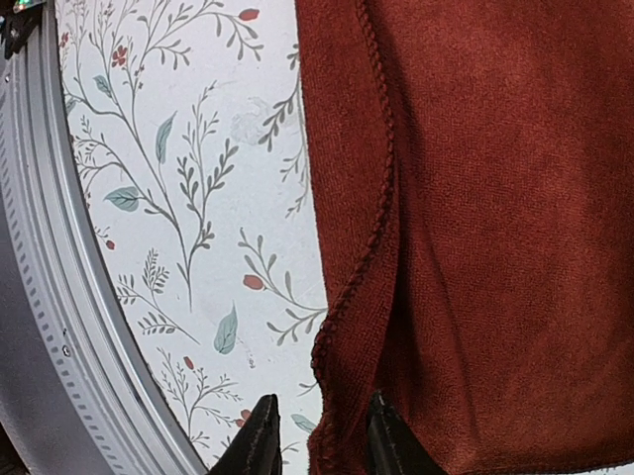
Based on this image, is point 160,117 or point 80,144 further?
point 80,144

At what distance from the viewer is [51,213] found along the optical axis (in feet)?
0.666

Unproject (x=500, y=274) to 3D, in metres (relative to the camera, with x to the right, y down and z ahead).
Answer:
(0.073, 0.016, 0.121)

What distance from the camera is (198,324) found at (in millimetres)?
168

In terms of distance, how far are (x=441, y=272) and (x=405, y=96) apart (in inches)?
2.83

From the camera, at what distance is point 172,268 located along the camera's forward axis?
0.169 meters

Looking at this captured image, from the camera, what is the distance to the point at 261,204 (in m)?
0.150

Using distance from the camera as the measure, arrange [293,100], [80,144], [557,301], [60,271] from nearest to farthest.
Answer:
[557,301] → [293,100] → [80,144] → [60,271]

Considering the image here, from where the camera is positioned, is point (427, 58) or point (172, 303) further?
point (172, 303)

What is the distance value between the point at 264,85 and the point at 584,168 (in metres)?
0.143

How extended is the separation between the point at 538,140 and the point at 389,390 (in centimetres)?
12.0

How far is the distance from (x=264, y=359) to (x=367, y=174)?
10.2 centimetres

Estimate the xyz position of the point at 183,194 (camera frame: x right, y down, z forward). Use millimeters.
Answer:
(-68, -21, 162)

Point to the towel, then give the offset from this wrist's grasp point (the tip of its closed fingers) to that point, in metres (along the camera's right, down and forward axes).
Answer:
(495,198), offset (0.068, -0.067, 0.026)

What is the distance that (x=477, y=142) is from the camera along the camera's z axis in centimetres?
11.9

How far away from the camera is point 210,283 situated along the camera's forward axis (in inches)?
6.40

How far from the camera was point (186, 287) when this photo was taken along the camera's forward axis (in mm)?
168

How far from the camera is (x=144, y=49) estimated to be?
6.36 inches
